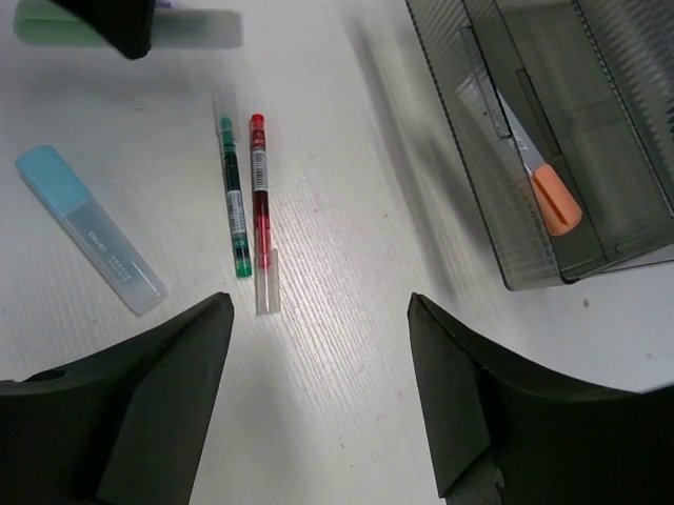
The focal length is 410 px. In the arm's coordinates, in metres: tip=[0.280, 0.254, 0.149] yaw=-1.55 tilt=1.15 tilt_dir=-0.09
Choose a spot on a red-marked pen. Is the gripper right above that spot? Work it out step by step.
Red-marked pen: pixel (268, 297)
Spot straight below the gripper: (277, 330)
Gap right in the image ≈ -0.008 m
Gap up in the image ≈ 0.021 m
Image right, in the arm's axes = (cos(yaw), sin(yaw)) = (cos(-1.55), sin(-1.55)) = (0.021, -1.000)
Image up, in the arm's axes = (-sin(yaw), cos(yaw)) = (1.000, 0.021)
Move = gap right × image right + gap up × image up = -0.008 × (0.021, -1.000) + 0.021 × (1.000, 0.021) = (0.021, 0.008) m
Goal = tip + move = (0.280, 0.254) + (0.021, 0.008) = (0.301, 0.262) m
Length of the move = √(0.021² + 0.008²) = 0.022 m
Lined up (within 0.02 m)? 0.022 ≥ 0.02, so no
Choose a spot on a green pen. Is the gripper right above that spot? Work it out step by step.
Green pen: pixel (225, 128)
Spot straight below the gripper: (277, 330)
Gap right in the image ≈ -0.044 m
Gap up in the image ≈ 0.136 m
Image right, in the arm's axes = (cos(yaw), sin(yaw)) = (cos(-1.55), sin(-1.55)) = (0.021, -1.000)
Image up, in the arm's axes = (-sin(yaw), cos(yaw)) = (1.000, 0.021)
Move = gap right × image right + gap up × image up = -0.044 × (0.021, -1.000) + 0.136 × (1.000, 0.021) = (0.135, 0.047) m
Goal = tip + move = (0.280, 0.254) + (0.135, 0.047) = (0.415, 0.301) m
Length of the move = √(0.135² + 0.047²) = 0.143 m
Lined up (within 0.02 m)? 0.143 ≥ 0.02, so no
